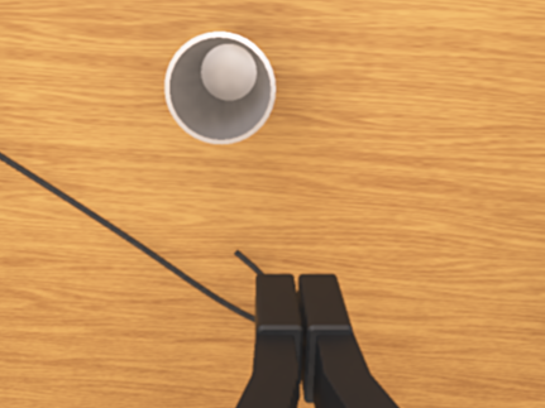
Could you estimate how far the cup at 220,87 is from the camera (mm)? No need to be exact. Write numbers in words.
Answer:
four hundred eighty-seven millimetres
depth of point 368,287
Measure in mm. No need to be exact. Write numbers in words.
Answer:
five hundred fifty-eight millimetres
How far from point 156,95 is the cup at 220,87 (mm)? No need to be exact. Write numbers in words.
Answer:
fifty-eight millimetres
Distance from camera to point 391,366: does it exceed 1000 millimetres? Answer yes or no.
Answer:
no
